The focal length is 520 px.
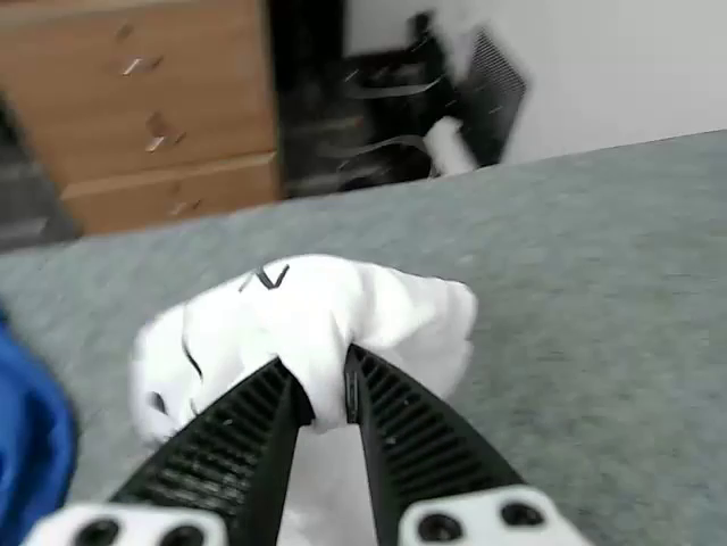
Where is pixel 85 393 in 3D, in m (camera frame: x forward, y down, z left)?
(0.433, 0.105, 0.220)

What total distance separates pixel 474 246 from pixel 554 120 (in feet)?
2.175

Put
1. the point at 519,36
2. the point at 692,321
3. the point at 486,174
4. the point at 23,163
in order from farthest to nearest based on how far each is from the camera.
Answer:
the point at 23,163 → the point at 519,36 → the point at 486,174 → the point at 692,321

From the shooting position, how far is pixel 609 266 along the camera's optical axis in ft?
1.534

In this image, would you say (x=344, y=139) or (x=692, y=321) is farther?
(x=344, y=139)

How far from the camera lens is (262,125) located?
1.273 m

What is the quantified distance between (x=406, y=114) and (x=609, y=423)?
1.402 metres

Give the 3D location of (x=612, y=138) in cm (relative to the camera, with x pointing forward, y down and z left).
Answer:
(87.7, -21.7, -44.4)

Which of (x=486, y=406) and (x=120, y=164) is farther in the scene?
(x=120, y=164)

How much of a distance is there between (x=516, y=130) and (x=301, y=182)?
0.679 m

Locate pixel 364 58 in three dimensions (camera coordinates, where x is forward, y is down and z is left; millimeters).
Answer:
(1843, -739, -50)

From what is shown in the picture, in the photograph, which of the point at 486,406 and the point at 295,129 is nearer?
the point at 486,406

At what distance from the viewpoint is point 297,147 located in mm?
1717

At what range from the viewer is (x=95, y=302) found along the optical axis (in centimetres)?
48.8

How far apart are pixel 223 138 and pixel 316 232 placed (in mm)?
853

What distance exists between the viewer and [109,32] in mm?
1010

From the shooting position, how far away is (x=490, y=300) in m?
0.457

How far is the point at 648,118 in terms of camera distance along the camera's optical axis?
2.603ft

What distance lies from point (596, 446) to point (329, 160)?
4.554 ft

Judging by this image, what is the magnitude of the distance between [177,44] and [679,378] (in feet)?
3.450

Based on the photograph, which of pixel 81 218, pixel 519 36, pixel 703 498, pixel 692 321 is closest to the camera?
pixel 703 498

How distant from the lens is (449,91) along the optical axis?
1544 mm

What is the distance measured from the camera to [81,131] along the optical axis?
116.0cm
